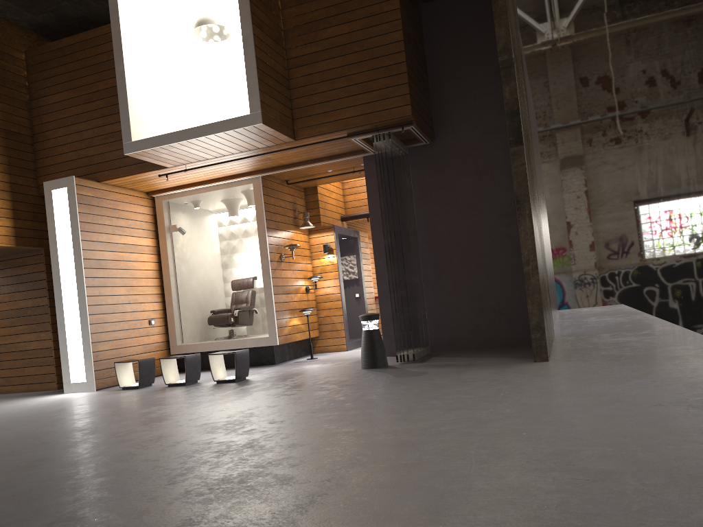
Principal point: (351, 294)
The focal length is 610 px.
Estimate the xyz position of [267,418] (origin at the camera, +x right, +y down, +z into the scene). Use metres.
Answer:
(-0.67, 0.99, 4.82)

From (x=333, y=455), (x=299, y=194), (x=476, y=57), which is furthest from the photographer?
(x=299, y=194)

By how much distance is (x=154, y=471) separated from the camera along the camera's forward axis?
345 cm

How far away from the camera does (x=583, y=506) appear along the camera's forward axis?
221 centimetres

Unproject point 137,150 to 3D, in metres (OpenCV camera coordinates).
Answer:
(-2.73, -1.83, 7.75)

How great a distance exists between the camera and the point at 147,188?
9861 millimetres

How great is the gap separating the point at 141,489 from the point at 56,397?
6000 mm

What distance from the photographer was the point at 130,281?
9552mm

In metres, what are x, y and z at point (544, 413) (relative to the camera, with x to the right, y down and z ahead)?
(1.23, 0.76, 3.88)

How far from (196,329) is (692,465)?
364 inches

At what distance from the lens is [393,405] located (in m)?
4.76

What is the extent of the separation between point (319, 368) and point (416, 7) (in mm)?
5260

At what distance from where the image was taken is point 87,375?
28.4ft

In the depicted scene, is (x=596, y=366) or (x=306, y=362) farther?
(x=306, y=362)

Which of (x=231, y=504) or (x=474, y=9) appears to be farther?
(x=474, y=9)

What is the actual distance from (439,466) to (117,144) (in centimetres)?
782

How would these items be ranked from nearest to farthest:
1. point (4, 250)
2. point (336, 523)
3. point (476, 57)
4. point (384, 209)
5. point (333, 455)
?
1. point (336, 523)
2. point (333, 455)
3. point (384, 209)
4. point (476, 57)
5. point (4, 250)

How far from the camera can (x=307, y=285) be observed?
10.9 m

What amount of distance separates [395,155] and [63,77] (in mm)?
5362

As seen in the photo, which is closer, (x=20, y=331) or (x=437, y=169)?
(x=437, y=169)

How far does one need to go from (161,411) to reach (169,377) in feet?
8.02

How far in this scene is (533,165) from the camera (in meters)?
8.68

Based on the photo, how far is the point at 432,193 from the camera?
886 cm
